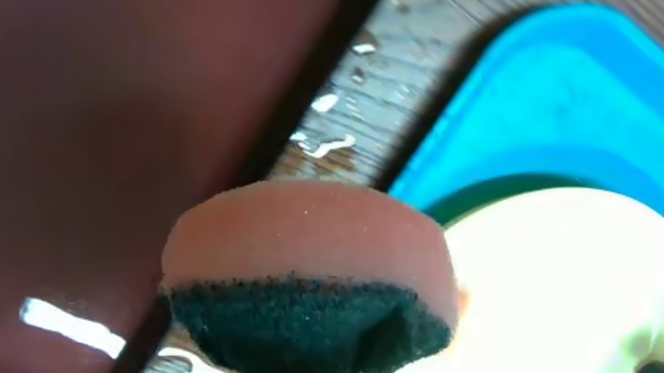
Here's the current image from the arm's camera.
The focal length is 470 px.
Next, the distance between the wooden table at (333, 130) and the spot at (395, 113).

Around 3.0 cm.

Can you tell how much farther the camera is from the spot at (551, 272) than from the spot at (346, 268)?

Roughly 18.2 cm farther from the camera.

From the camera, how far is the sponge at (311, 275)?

It's 6.7 cm away.

